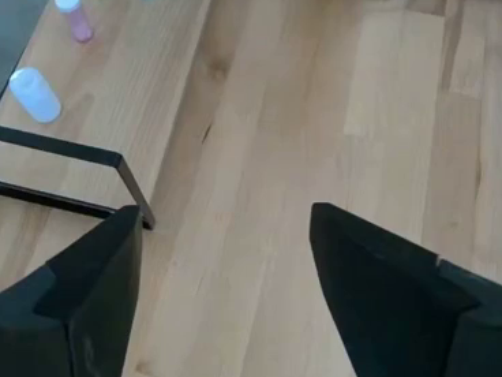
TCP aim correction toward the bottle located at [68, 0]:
Left by 14 centimeters / up by 4 centimeters
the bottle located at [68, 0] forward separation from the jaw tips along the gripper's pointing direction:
39 centimeters
